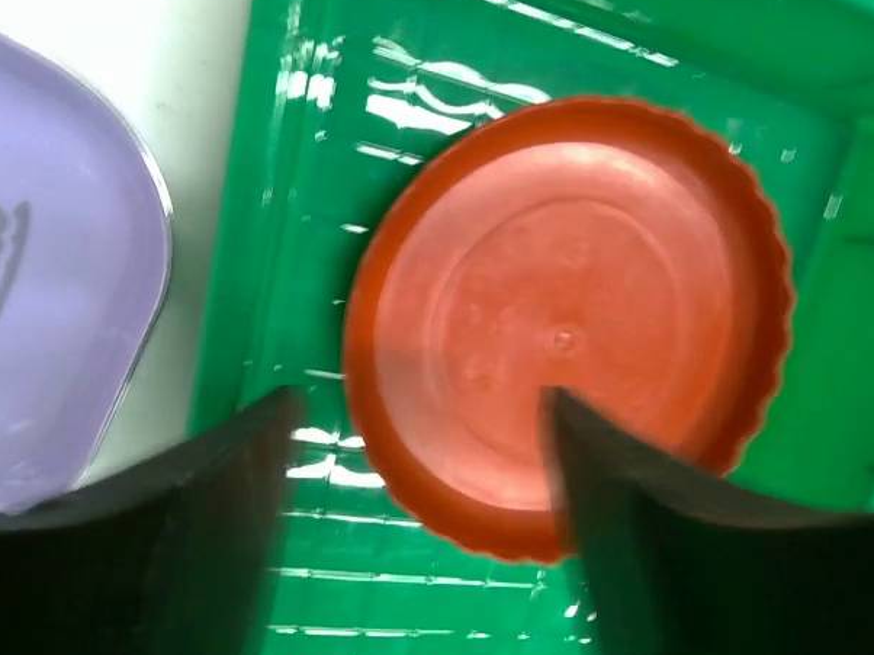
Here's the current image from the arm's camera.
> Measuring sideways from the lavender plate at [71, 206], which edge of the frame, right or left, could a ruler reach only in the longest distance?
right
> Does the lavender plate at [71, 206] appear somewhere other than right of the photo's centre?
yes
